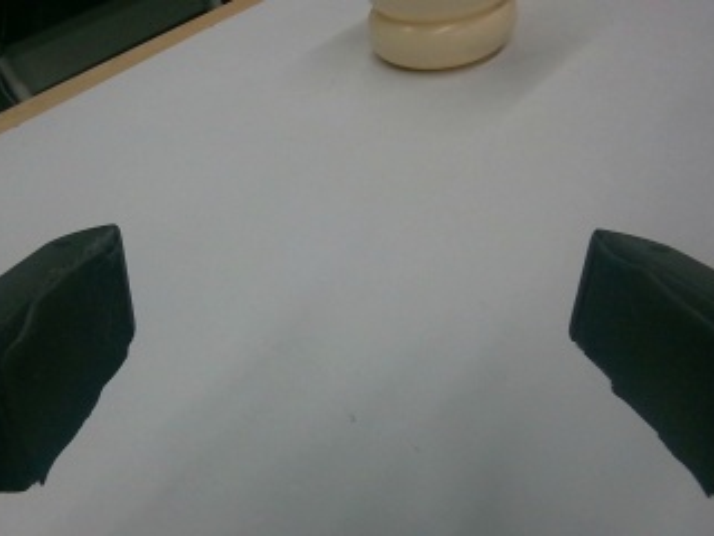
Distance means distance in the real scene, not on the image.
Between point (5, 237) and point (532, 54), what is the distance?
360 mm

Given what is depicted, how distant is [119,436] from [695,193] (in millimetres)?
272

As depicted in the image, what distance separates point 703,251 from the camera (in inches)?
8.35

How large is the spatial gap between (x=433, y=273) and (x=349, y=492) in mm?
100

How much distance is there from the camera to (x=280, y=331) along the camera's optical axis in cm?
20.5

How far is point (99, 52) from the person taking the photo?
5.198 ft

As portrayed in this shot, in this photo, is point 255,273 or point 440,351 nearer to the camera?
point 440,351

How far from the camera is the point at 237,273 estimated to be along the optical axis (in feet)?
0.760

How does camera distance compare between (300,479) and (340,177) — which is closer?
(300,479)

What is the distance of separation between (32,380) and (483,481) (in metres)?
0.138

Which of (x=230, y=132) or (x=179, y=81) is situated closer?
(x=230, y=132)

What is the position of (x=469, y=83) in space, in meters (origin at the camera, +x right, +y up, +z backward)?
(0.074, 0.122, -0.327)

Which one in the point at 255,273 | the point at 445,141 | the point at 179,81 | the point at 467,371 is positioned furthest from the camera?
the point at 179,81

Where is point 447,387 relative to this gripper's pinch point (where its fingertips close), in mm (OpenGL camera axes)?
(37, -48, -73)

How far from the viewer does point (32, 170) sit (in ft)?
1.042

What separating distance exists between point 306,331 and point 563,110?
205 millimetres

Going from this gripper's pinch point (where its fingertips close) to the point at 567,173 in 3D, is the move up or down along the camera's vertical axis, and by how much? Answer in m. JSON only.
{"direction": "up", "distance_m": 0.044}

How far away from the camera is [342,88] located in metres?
0.344

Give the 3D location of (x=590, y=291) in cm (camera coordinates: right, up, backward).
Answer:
(4.2, -0.4, -9.0)

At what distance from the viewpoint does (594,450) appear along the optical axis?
0.162 m

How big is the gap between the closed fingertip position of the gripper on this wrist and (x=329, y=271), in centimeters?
11.9

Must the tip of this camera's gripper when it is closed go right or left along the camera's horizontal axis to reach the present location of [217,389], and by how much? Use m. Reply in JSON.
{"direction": "left", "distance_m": 0.052}

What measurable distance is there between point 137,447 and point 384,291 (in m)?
0.117

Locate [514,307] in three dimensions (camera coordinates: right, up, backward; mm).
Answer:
(64, -16, -203)

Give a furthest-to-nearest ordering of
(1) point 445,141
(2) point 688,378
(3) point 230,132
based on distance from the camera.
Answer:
(3) point 230,132 > (1) point 445,141 > (2) point 688,378

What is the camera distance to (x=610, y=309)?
0.086 meters

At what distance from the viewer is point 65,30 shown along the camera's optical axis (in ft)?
4.861
